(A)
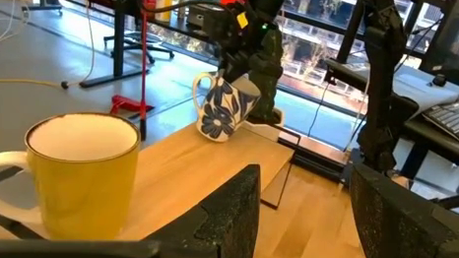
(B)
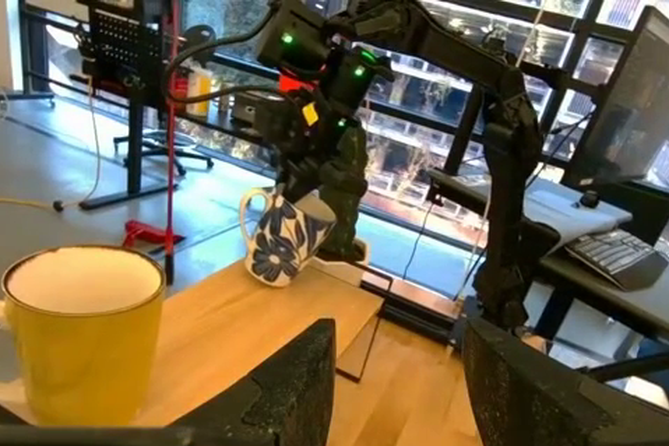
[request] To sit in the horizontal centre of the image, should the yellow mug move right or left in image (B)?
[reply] Right
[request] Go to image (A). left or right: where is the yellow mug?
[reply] Left
